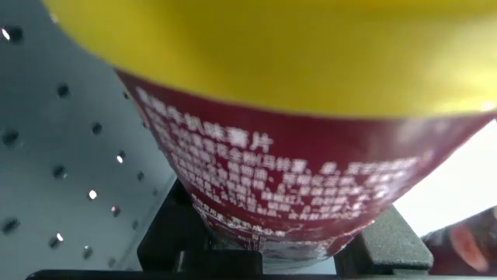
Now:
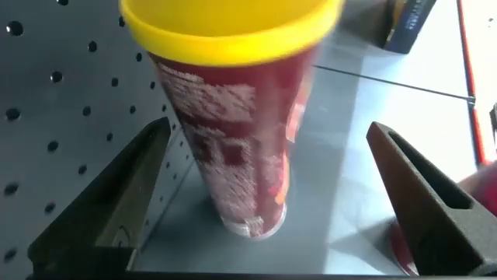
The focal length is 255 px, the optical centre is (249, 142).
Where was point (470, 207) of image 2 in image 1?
on the gripper
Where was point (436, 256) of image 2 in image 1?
on the gripper
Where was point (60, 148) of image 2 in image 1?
[64, 171]
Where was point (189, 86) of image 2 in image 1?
moved
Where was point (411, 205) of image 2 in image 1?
on the gripper
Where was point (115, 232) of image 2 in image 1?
on the gripper
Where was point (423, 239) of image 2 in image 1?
on the gripper
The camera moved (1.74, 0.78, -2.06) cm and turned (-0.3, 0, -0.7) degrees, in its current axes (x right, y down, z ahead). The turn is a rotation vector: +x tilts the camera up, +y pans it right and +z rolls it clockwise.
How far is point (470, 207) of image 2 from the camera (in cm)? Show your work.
Same point in image 1: it moves with the camera, so can't triangulate
Depth by eye ≈ 7.8 cm
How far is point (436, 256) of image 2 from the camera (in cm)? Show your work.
Same point in image 1: it moves with the camera, so can't triangulate
Depth by eye ≈ 7.8 cm
